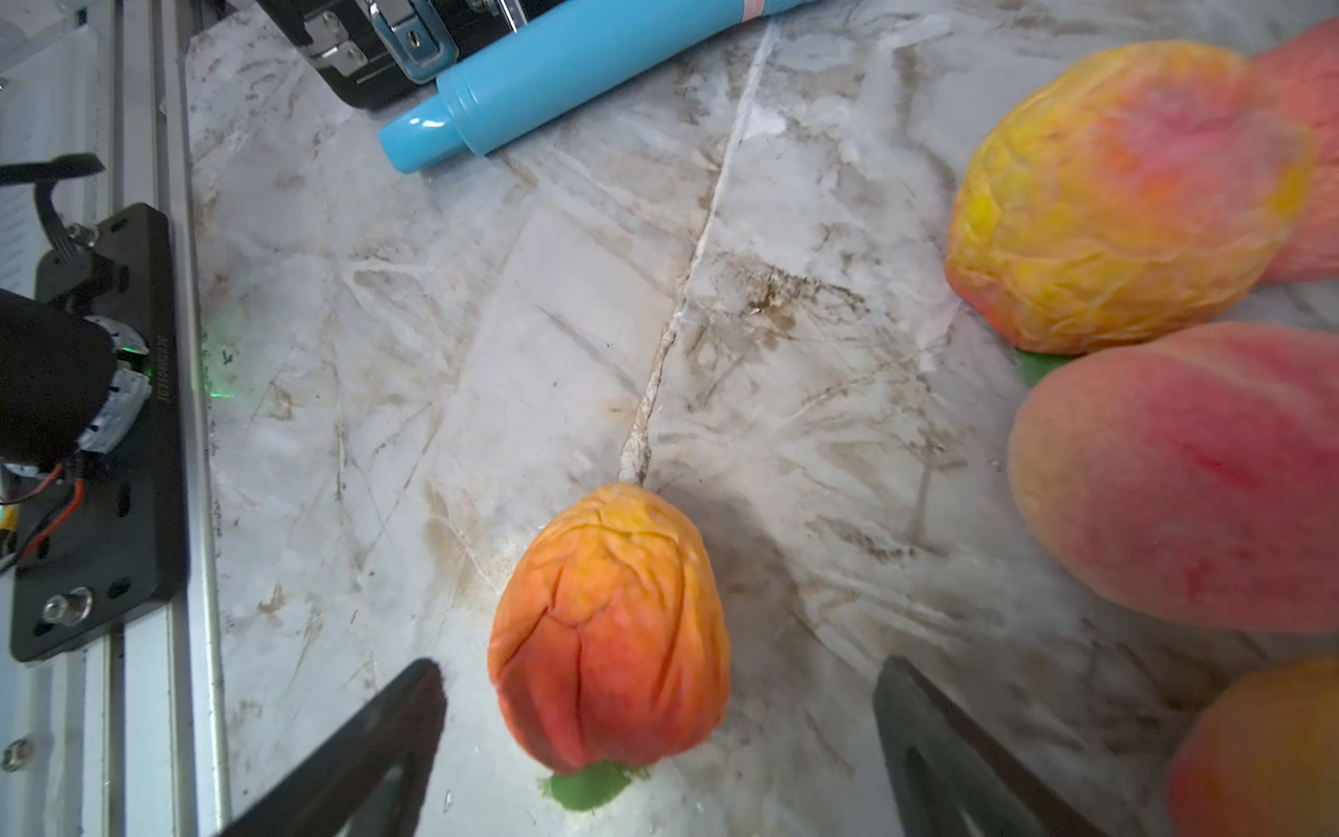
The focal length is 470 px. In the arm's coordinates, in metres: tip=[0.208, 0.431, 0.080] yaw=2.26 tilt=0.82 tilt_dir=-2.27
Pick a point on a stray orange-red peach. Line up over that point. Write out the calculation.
Stray orange-red peach: pixel (609, 580)
Going straight down, the gripper lands at: (668, 678)
Error right in the picture ≈ -0.015 m
Error up in the picture ≈ 0.018 m
Picture right, in the arm's axes = (cos(yaw), sin(yaw)) = (cos(2.26), sin(2.26)) = (-0.636, 0.772)
Picture up, in the arm's axes = (-sin(yaw), cos(yaw)) = (-0.772, -0.636)
Move = error right × picture right + error up × picture up = -0.015 × (-0.636, 0.772) + 0.018 × (-0.772, -0.636) = (-0.004, -0.023) m
Target = tip + move = (0.208, 0.431) + (-0.004, -0.023) = (0.204, 0.408) m
Distance to move = √((-0.004)² + (-0.023)²) = 0.023 m
Lined up before moving (within 0.02 m)? 0.023 ≥ 0.02, so no
